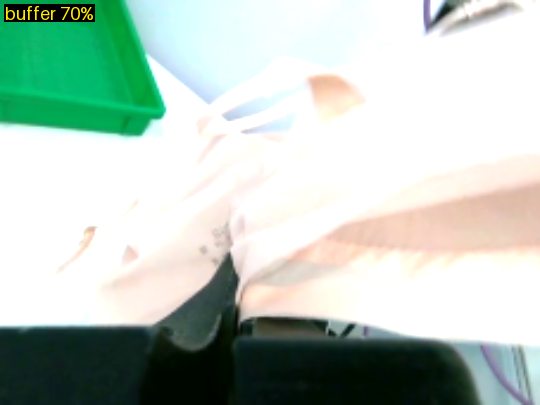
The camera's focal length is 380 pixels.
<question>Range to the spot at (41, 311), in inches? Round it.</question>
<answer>About 14 in</answer>
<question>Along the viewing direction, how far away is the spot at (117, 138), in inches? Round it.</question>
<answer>About 22 in</answer>
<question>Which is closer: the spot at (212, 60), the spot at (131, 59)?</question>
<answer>The spot at (131, 59)</answer>
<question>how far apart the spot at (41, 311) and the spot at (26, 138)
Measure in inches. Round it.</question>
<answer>About 9 in</answer>
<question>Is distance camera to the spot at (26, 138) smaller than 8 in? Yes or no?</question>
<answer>No</answer>
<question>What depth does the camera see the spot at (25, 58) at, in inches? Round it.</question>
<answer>About 21 in</answer>
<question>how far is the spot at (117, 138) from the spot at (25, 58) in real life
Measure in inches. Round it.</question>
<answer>About 7 in</answer>
